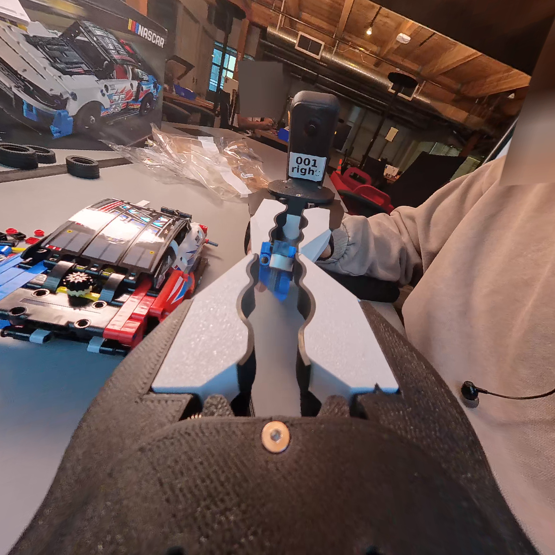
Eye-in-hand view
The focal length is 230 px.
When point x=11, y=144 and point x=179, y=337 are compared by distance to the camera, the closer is point x=179, y=337.
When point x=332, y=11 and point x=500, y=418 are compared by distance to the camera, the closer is point x=500, y=418.
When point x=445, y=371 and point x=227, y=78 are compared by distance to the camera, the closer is point x=445, y=371.
